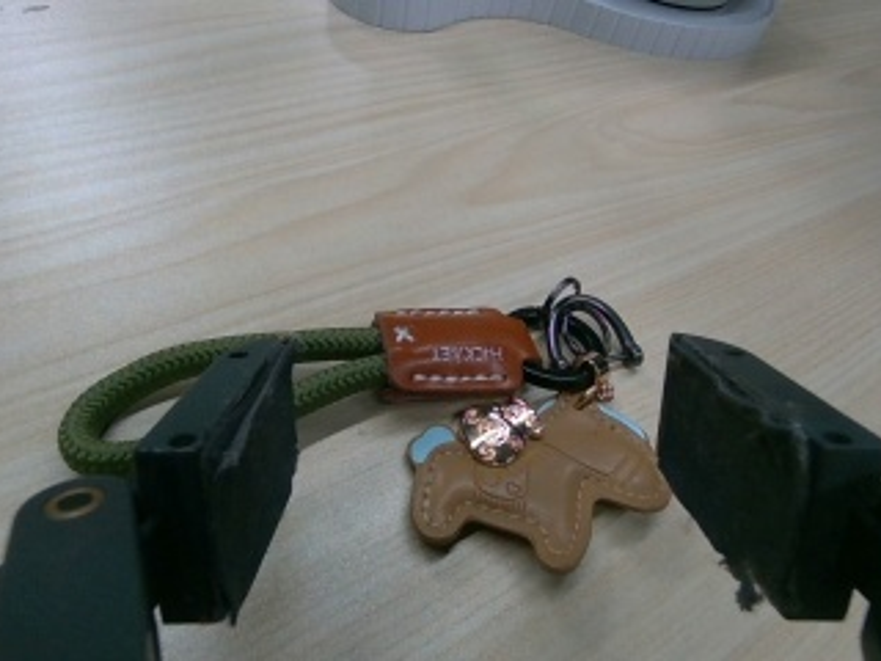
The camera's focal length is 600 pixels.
Estimate the small coppery ornament at (499,425)'s real width, not how big it looks in the image. Reply in plain English.
=> 1.8 cm or so.
how far between the small coppery ornament at (499,425) and the tan leather animal-shaped charm at (538,483)
Reply in plain English.
=> About 1.5 cm apart.
